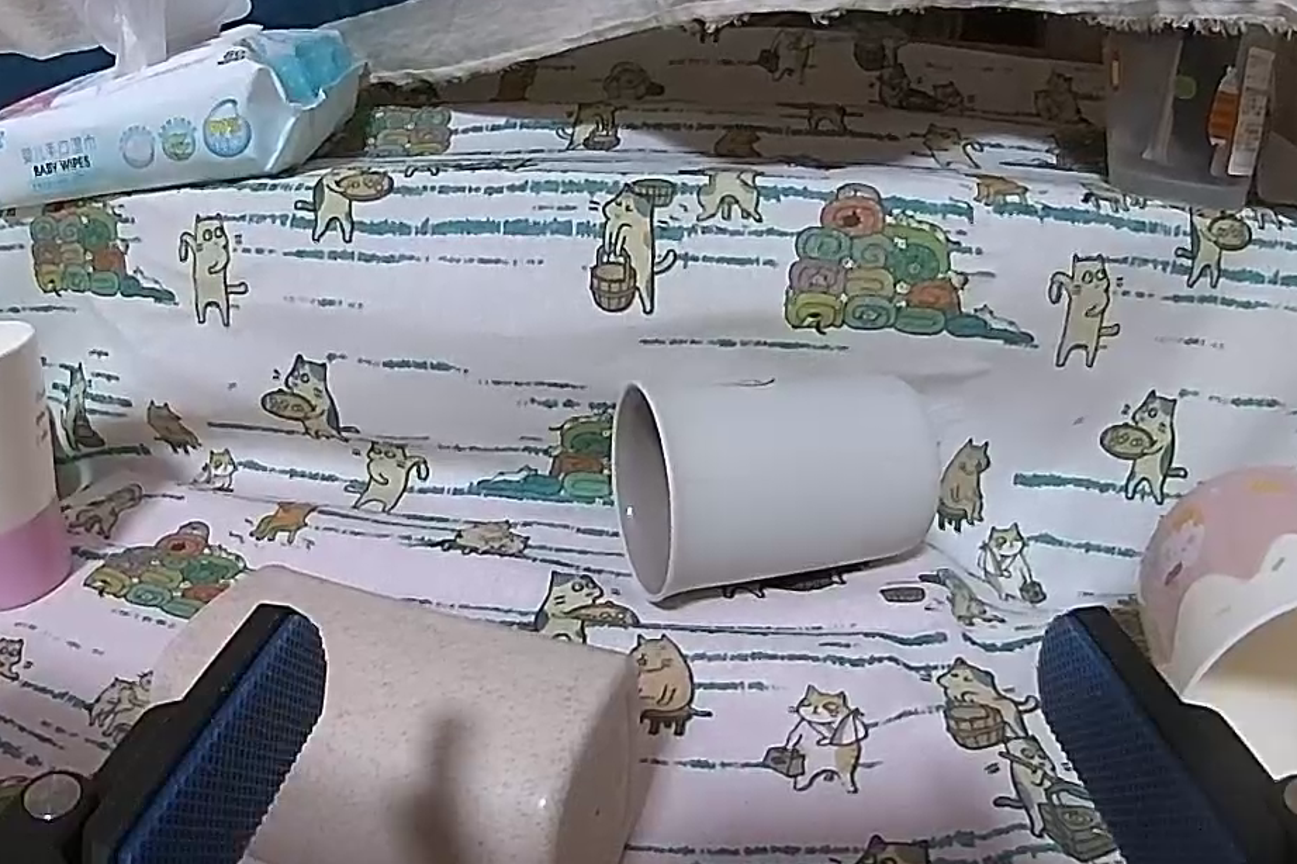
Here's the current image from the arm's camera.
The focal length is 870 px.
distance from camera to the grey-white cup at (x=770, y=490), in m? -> 0.293 meters
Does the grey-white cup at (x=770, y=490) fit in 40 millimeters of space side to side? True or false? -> false
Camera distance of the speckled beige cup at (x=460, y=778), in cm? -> 14.8 centimeters
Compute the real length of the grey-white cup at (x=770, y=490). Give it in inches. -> 5.2 inches
